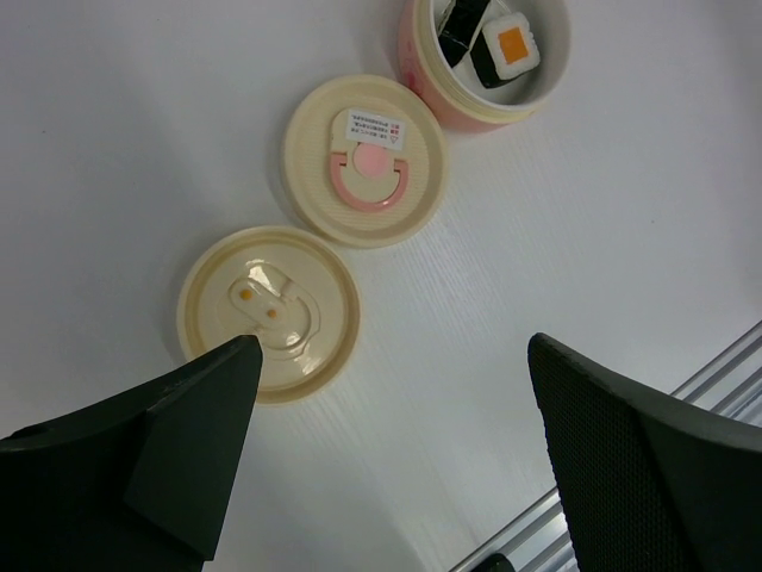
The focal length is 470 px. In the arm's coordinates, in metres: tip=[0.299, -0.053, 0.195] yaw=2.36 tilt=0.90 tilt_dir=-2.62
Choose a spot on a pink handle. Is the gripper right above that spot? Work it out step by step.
Pink handle: at (339, 160)
Spot straight below the gripper: (313, 312)
Error right in the image ≈ 0.016 m
Error up in the image ≈ 0.100 m
Image right, in the arm's axes = (cos(yaw), sin(yaw)) = (cos(2.36), sin(2.36)) = (-0.710, 0.704)
Image up, in the arm's axes = (-sin(yaw), cos(yaw)) = (-0.704, -0.710)
Move = error right * image right + error up * image up = 0.016 * (-0.710, 0.704) + 0.100 * (-0.704, -0.710) = (-0.082, -0.060) m
New position = tip + move = (0.299, -0.053) + (-0.082, -0.060) = (0.217, -0.113) m
Distance to move = sqrt((-0.082)^2 + (-0.060)^2) = 0.102 m
Lined up (within 0.02 m)? 0.102 >= 0.02, so no
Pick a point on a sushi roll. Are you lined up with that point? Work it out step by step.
Sushi roll: at (504, 54)
Spot straight below the gripper: (313, 312)
Error right in the image ≈ 0.128 m
Error up in the image ≈ 0.176 m
Image right, in the arm's axes = (cos(yaw), sin(yaw)) = (cos(2.36), sin(2.36)) = (-0.710, 0.704)
Image up, in the arm's axes = (-sin(yaw), cos(yaw)) = (-0.704, -0.710)
Move = error right * image right + error up * image up = 0.128 * (-0.710, 0.704) + 0.176 * (-0.704, -0.710) = (-0.215, -0.035) m
New position = tip + move = (0.299, -0.053) + (-0.215, -0.035) = (0.084, -0.088) m
Distance to move = sqrt((-0.215)^2 + (-0.035)^2) = 0.218 m
Lined up (within 0.02 m)? 0.218 >= 0.02, so no
